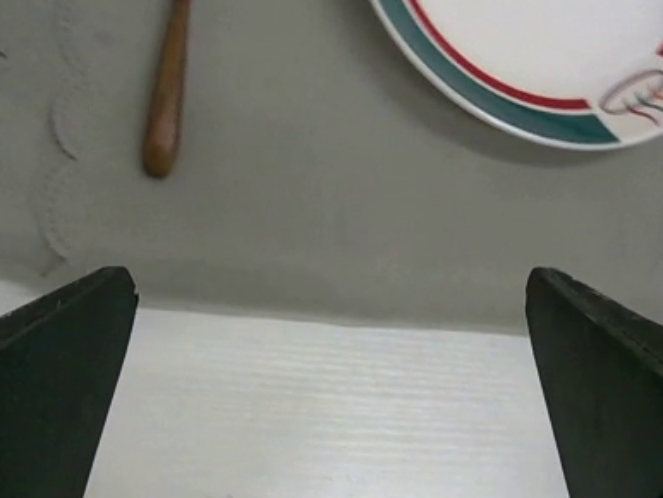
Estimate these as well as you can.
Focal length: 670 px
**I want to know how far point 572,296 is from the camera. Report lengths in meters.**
Looks like 0.123 meters.

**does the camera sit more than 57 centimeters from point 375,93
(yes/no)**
no

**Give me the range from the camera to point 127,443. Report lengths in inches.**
It's roughly 9.8 inches from the lens.

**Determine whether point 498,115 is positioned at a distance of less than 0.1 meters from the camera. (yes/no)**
no

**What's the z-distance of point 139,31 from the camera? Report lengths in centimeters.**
About 25.2 centimeters from the camera.

